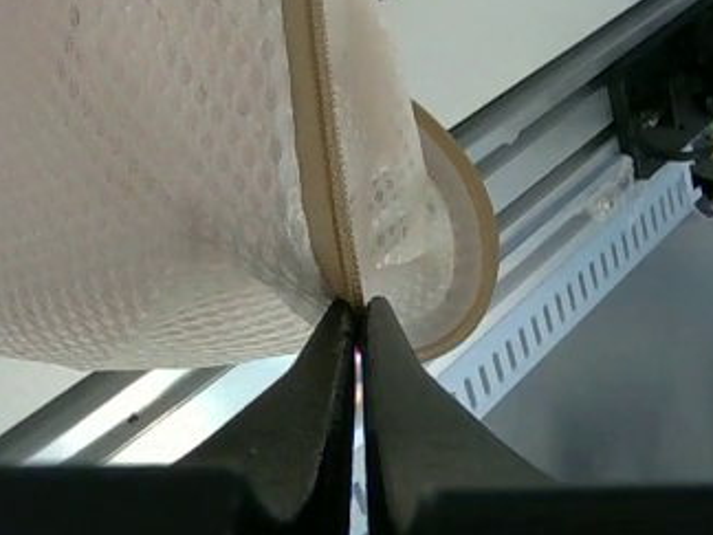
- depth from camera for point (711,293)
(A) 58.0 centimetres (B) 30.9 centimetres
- A
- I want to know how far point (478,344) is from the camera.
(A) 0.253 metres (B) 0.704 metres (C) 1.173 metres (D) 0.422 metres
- D
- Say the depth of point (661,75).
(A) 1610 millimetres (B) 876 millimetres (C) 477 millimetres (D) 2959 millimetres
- C
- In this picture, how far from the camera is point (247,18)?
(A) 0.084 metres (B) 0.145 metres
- B
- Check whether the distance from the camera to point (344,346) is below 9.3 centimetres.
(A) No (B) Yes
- A
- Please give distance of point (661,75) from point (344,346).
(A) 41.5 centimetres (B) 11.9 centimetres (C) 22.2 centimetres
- A
